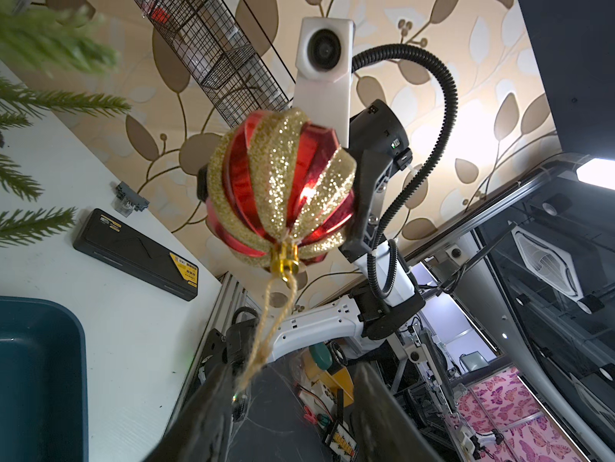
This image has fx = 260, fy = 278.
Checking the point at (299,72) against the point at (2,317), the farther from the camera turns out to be the point at (2,317).
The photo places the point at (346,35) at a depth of 18.5 centimetres.
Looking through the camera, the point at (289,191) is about 11.1 centimetres away.
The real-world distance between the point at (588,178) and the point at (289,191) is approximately 82.4 centimetres.
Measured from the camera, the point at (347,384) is 89.1 centimetres away.
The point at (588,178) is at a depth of 61.8 centimetres.
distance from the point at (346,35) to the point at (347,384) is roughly 94.8 centimetres
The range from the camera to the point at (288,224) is 11.2 centimetres.
